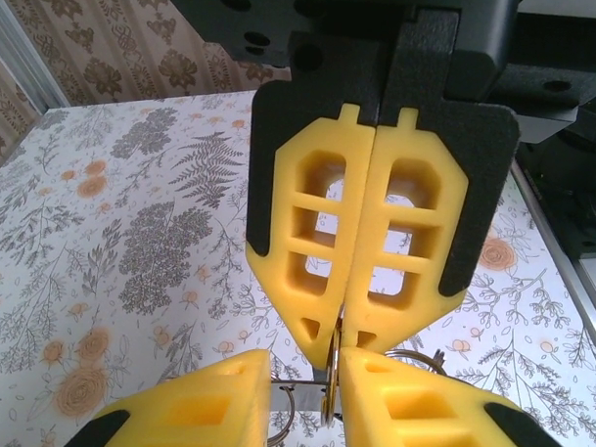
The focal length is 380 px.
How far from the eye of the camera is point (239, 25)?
8.8 cm

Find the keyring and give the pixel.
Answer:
(331, 382)

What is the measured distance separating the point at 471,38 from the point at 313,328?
0.232ft

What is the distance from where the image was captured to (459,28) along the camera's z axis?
0.07 metres

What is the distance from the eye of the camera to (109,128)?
0.61 meters

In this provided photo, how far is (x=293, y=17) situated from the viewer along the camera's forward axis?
3.18 inches

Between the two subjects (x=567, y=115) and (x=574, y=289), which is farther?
(x=574, y=289)

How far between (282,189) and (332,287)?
0.03 m

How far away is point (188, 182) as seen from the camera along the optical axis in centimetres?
49.6

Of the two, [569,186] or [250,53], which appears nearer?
[250,53]

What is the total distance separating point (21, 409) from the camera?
32.4cm

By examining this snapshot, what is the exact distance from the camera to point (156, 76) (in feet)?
2.23

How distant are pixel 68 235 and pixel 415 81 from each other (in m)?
0.49

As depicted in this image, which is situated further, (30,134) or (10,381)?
(30,134)

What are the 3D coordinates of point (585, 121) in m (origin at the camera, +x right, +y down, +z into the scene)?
(0.252, -0.089, 0.331)

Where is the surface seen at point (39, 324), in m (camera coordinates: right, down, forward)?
(-0.260, 0.102, 0.379)

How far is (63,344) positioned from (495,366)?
0.39 m

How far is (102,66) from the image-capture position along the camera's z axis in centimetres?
66.8
